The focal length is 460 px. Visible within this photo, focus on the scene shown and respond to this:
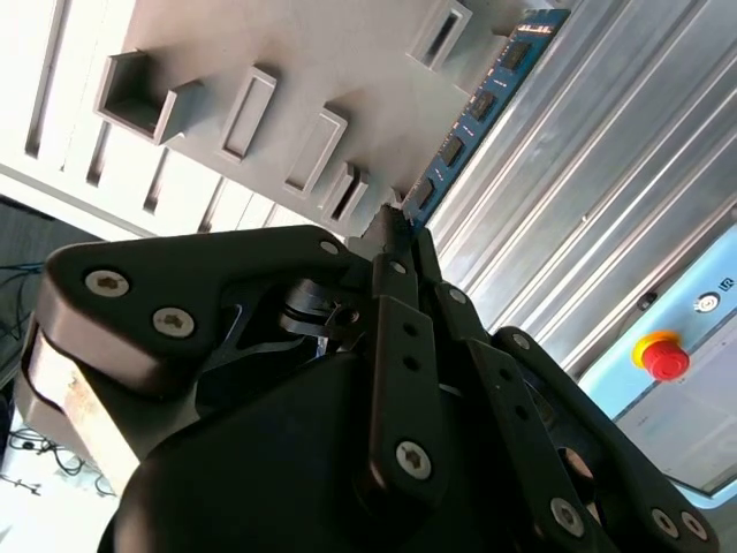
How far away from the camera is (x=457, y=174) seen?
0.512 feet

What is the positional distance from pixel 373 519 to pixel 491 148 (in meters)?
0.277

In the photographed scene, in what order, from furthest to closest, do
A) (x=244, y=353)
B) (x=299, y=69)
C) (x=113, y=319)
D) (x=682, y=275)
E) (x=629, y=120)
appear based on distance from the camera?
(x=682, y=275), (x=629, y=120), (x=299, y=69), (x=244, y=353), (x=113, y=319)

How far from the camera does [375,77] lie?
0.273 m

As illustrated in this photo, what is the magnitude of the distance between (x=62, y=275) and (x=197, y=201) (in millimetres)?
259

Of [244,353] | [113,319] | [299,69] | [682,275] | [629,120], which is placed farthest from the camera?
[682,275]

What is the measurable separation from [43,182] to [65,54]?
0.090 meters

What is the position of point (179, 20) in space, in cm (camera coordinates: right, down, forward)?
(-10.7, -14.3, 25.6)

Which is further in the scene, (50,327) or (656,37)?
(656,37)

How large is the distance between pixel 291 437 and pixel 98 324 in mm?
34

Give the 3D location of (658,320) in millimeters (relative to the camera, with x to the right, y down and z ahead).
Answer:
(214, 35, 332)

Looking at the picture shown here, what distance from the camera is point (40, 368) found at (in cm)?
8.0

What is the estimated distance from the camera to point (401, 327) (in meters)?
0.096

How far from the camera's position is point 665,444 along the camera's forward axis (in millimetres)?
401

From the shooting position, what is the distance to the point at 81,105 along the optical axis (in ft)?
0.936

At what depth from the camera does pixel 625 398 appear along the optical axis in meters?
0.366

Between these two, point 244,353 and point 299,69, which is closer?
point 244,353

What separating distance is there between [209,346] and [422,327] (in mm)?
45

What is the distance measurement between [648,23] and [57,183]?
0.392m

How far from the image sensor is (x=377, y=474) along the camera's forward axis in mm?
63

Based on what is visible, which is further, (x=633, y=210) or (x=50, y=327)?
(x=633, y=210)

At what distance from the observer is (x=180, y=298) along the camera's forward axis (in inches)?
3.16

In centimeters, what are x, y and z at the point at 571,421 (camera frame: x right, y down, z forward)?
(4.7, 3.4, 10.4)
